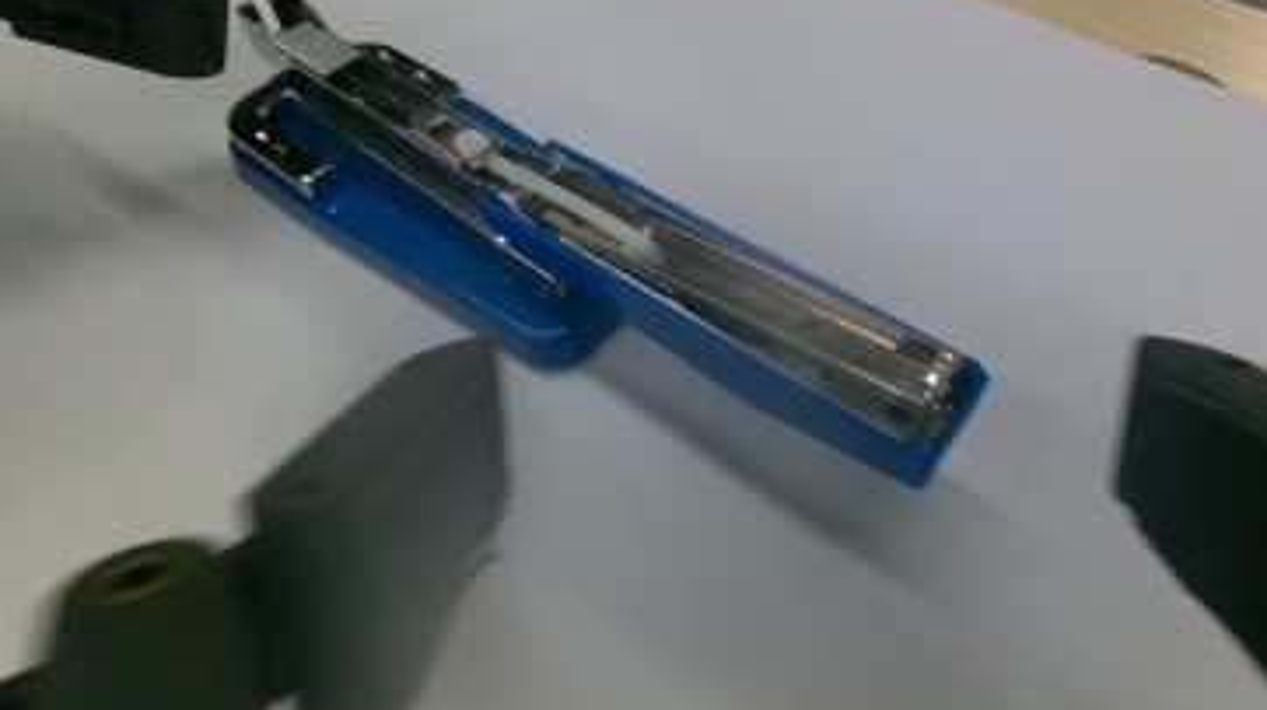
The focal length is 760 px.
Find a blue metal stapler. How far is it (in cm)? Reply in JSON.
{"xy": [516, 232], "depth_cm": 16.8}
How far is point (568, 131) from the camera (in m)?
0.231
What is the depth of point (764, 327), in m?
0.143
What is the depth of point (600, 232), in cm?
16.1
